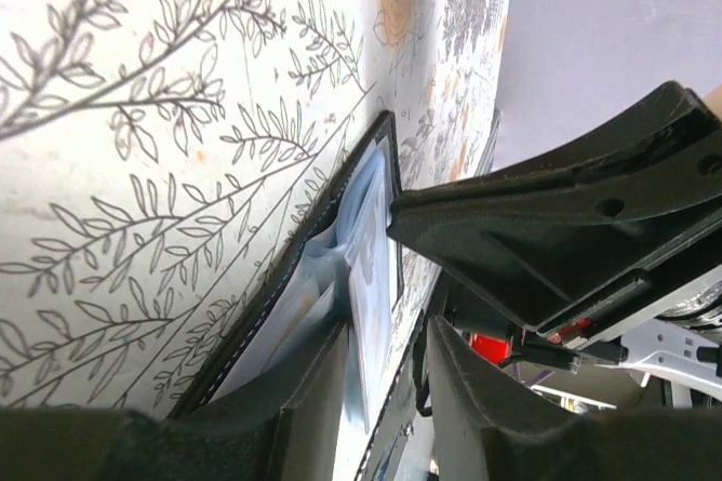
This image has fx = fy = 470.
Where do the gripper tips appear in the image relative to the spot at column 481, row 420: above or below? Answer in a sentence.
The gripper tips appear above the spot at column 481, row 420 in the image.
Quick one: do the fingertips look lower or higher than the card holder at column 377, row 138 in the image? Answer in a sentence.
The fingertips are lower in the image.
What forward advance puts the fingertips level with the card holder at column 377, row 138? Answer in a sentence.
Moving straight along its axis, the tool tip reaches the level of the card holder at column 377, row 138 after 2.6 in.
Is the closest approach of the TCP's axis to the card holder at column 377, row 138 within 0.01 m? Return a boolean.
false
